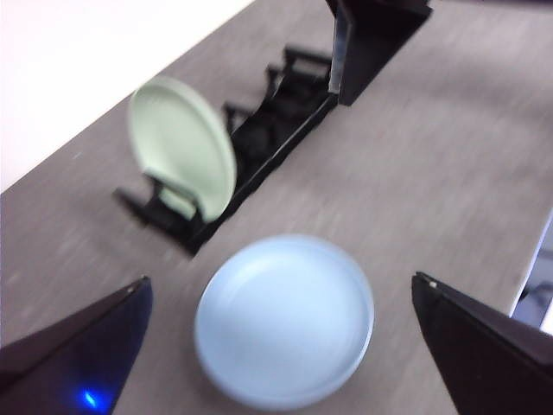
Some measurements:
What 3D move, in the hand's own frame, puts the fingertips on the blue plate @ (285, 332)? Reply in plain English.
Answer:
The fingertips need to go 0.3 centimetres to the right, 21.6 centimetres down and 25.2 centimetres forward.
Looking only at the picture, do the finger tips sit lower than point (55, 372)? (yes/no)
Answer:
No.
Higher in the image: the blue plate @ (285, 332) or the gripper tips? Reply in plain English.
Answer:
In the image, the gripper tips appear higher than the blue plate @ (285, 332).
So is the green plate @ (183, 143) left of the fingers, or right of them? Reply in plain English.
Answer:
Left.
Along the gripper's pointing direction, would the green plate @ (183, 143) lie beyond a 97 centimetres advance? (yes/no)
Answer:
no
